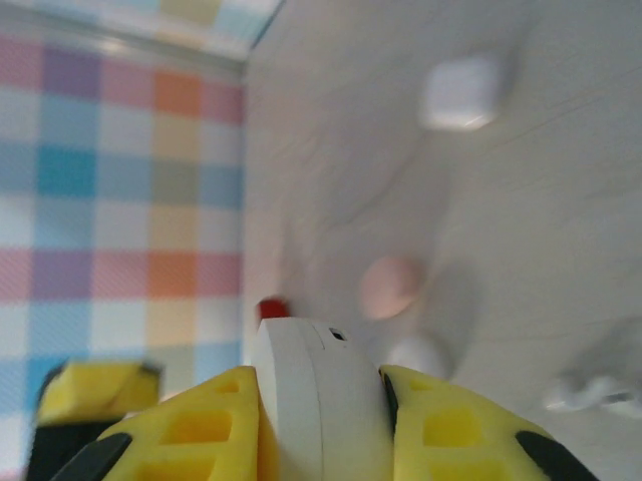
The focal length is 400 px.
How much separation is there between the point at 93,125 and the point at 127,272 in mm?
266

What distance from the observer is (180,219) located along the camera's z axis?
748mm

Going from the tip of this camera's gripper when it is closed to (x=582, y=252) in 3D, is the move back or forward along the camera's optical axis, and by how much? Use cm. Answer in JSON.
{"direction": "forward", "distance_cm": 11.2}

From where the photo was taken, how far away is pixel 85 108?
2.254 ft

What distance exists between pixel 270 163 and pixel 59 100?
389 millimetres

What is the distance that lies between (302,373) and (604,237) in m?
0.193

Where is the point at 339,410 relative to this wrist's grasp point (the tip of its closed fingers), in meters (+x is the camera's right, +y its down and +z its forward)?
(0.003, -0.006, -0.024)

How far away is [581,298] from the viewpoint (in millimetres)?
204

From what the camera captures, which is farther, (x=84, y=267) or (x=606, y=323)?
(x=84, y=267)

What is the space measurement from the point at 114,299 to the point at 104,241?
0.340 ft

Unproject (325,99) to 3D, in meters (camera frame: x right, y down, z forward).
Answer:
(0.011, -0.168, 0.466)

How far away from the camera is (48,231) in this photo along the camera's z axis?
0.649 m

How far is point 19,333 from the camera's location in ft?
2.042

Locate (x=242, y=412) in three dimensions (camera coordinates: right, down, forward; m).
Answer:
(-0.013, 0.030, 0.069)

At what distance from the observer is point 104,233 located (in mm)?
687

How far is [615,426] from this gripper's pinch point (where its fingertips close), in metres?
0.180

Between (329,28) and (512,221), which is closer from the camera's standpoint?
(512,221)

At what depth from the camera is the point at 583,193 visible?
0.205 m

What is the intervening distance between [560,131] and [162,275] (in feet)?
2.205

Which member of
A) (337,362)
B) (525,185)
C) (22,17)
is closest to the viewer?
(337,362)

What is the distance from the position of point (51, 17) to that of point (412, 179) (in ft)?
2.284

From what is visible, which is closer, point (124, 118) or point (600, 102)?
point (600, 102)

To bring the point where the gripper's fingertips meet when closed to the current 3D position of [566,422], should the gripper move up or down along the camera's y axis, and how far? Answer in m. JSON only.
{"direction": "down", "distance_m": 0.061}

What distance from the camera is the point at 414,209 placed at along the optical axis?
0.321 metres

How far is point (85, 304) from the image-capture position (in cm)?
66.7

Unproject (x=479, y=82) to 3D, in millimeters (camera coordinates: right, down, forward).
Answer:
(102, -99, 243)

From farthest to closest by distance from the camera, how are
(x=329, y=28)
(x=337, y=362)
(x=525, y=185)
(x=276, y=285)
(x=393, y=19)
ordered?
(x=276, y=285) → (x=329, y=28) → (x=393, y=19) → (x=525, y=185) → (x=337, y=362)
